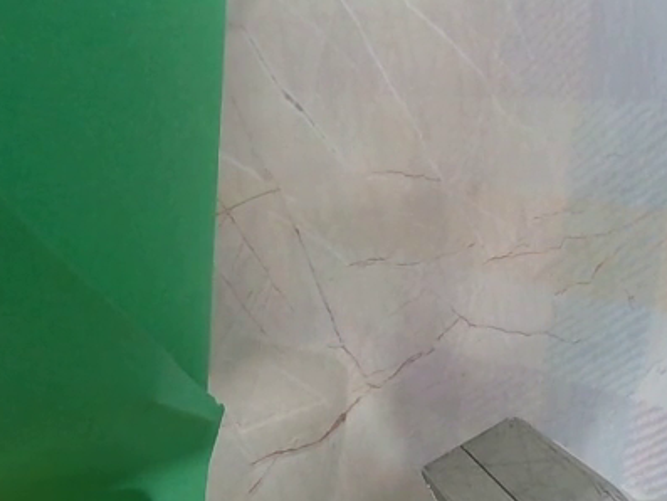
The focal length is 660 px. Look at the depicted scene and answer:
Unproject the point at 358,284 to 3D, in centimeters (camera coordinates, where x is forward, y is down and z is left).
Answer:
(12.6, 0.7, -0.5)

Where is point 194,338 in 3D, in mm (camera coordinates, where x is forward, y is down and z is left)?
(95, 13, 20)

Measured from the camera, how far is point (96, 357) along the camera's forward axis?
81mm

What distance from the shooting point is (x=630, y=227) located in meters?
0.254

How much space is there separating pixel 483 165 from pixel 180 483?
9.9 centimetres

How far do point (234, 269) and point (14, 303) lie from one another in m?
0.035

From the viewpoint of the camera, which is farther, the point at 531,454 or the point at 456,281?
the point at 456,281

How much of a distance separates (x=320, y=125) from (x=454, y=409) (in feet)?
0.289

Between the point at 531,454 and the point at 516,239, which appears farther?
the point at 516,239

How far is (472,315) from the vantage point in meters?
0.165

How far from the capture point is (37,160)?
0.072m

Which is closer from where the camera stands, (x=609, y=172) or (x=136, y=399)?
(x=136, y=399)

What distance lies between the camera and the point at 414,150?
0.133 metres

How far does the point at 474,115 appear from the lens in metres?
0.149

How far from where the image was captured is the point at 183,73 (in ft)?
0.287

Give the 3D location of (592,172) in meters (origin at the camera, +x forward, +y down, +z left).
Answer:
(0.212, -0.024, -0.082)

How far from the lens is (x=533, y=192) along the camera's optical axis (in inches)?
7.09

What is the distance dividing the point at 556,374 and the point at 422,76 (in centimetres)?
12.9

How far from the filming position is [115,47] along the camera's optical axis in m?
0.079

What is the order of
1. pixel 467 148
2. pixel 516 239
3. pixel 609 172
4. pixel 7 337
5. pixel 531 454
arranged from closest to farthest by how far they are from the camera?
pixel 7 337, pixel 531 454, pixel 467 148, pixel 516 239, pixel 609 172

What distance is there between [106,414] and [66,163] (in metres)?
0.032

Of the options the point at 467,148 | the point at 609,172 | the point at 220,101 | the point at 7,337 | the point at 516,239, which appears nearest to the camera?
the point at 7,337

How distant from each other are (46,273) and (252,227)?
0.115ft
